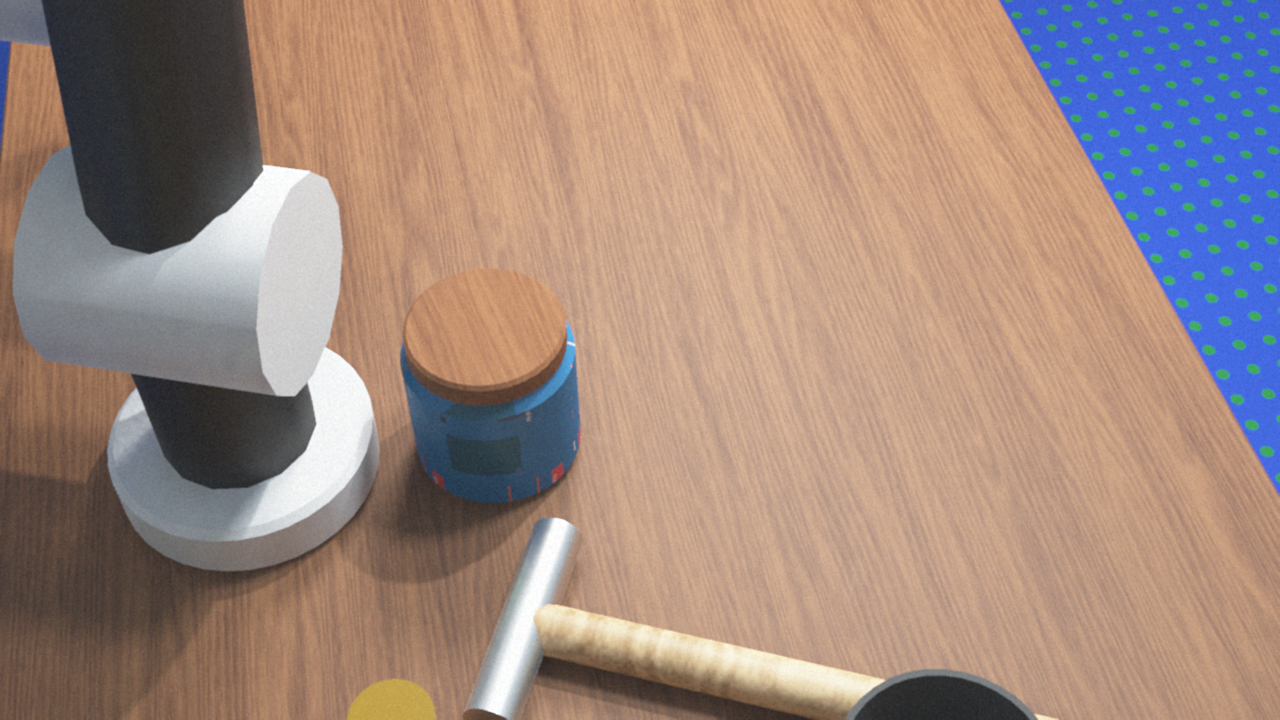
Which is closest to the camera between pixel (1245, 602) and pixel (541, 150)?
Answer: Pixel (1245, 602)
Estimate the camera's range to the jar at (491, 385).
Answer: 765 millimetres
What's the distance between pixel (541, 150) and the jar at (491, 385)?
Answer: 290 millimetres
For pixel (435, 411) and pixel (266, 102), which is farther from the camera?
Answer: Pixel (266, 102)
